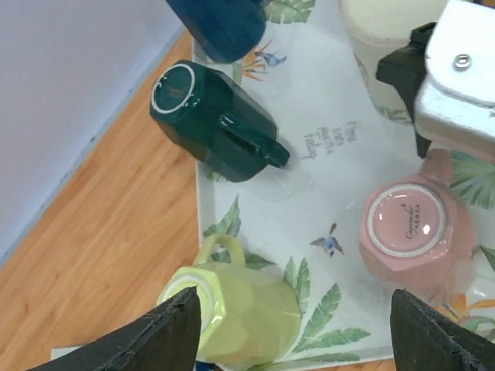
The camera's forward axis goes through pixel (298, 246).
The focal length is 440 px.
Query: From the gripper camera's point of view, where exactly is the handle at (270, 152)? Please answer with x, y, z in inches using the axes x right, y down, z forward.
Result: -1.0, -3.3, 15.6
